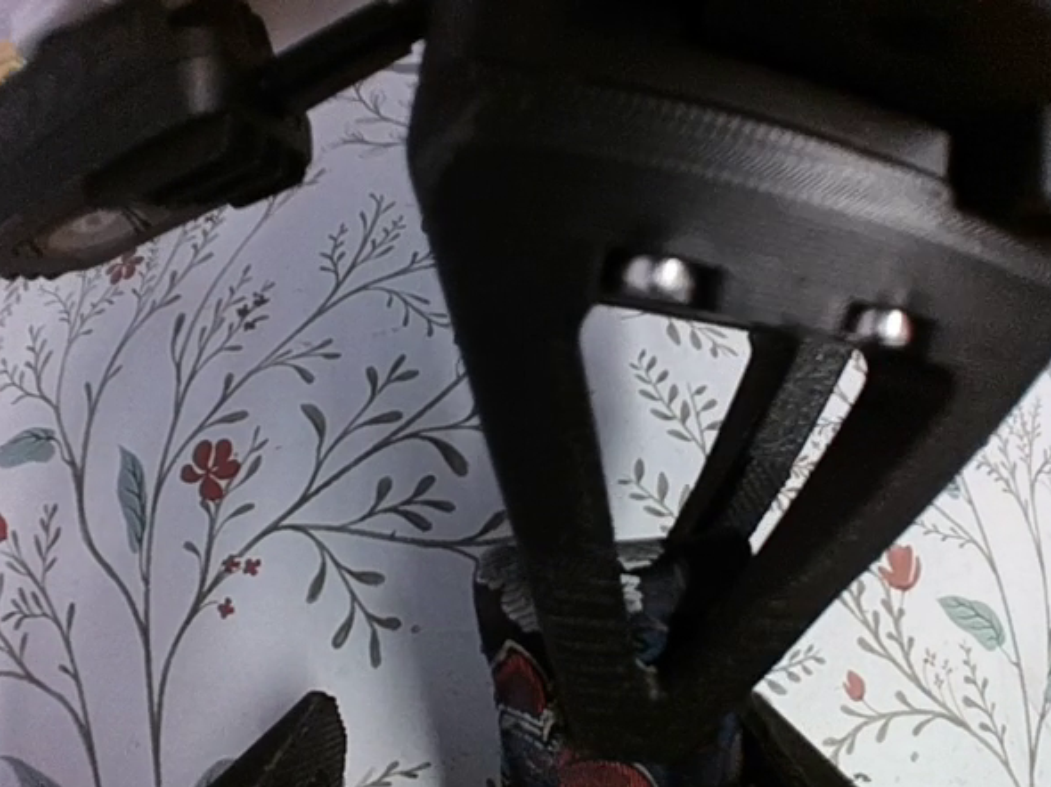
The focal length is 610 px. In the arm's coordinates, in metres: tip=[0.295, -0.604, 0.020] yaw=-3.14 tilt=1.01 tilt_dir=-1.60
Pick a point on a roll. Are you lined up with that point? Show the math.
Roll: at (581, 768)
Spot straight below the gripper: (532, 725)
Gap right in the image ≈ 0.007 m
Gap up in the image ≈ -0.007 m
Image right, in the arm's axes = (cos(yaw), sin(yaw)) = (cos(-3.14), sin(-3.14)) = (-1.000, -0.002)
Image up, in the arm's axes = (-sin(yaw), cos(yaw)) = (0.002, -1.000)
Move = gap right × image right + gap up × image up = 0.007 × (-1.000, -0.002) + (-0.007) × (0.002, -1.000) = (-0.007, 0.007) m
Goal = tip + move = (0.295, -0.604) + (-0.007, 0.007) = (0.288, -0.597) m
Distance to move = √((-0.007)² + 0.007²) = 0.010 m
Lined up (within 0.02 m)? 0.010 < 0.02, so yes
